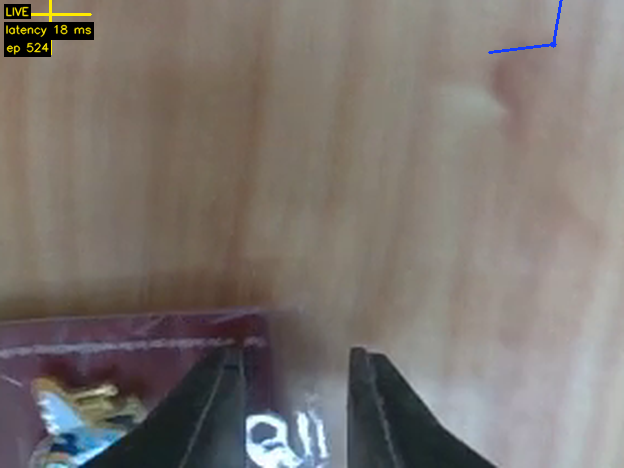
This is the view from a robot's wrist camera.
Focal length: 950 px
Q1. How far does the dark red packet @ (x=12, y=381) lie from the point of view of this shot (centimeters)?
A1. roughly 16.0 centimeters

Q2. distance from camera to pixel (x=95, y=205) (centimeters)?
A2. roughly 15.1 centimeters

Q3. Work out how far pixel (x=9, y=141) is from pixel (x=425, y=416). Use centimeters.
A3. roughly 7.9 centimeters

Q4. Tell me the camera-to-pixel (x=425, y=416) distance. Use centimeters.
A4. roughly 11.3 centimeters

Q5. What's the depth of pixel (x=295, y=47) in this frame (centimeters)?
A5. roughly 14.1 centimeters

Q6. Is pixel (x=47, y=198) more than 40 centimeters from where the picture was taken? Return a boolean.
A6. false

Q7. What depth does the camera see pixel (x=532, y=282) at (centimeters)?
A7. roughly 15.1 centimeters

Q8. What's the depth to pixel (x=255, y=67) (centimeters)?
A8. roughly 14.2 centimeters

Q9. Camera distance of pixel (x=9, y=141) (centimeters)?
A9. roughly 14.8 centimeters

